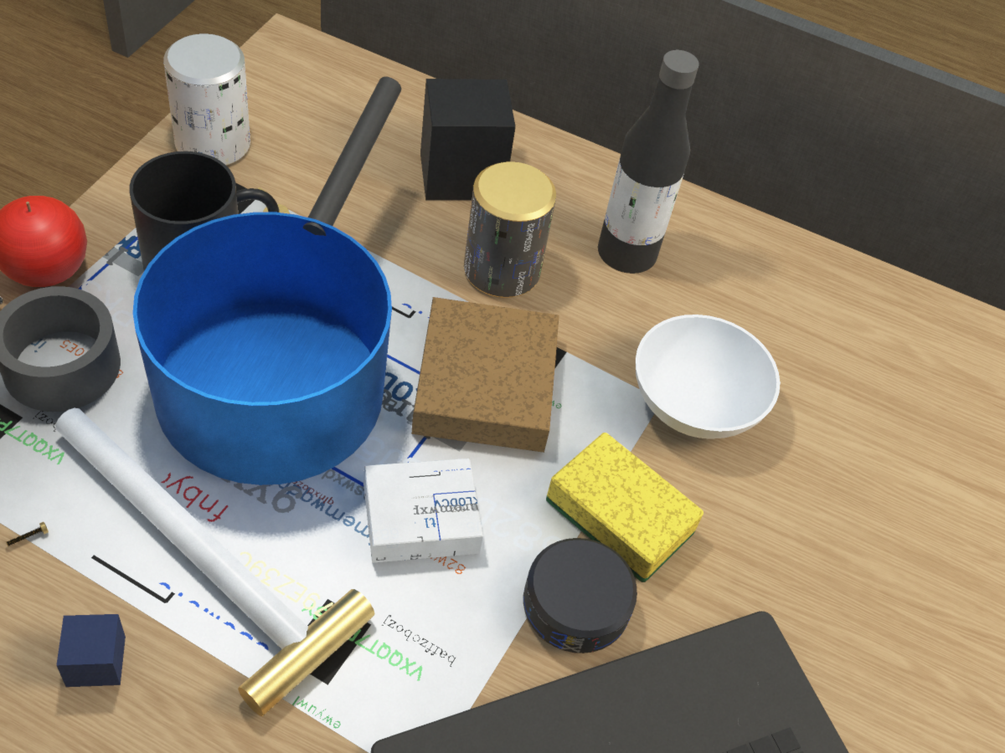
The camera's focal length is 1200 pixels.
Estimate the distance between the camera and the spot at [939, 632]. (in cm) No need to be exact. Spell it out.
ninety-seven centimetres
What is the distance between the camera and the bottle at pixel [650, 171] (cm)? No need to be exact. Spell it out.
one hundred seven centimetres
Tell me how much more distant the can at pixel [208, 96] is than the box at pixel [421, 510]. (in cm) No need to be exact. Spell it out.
seventeen centimetres
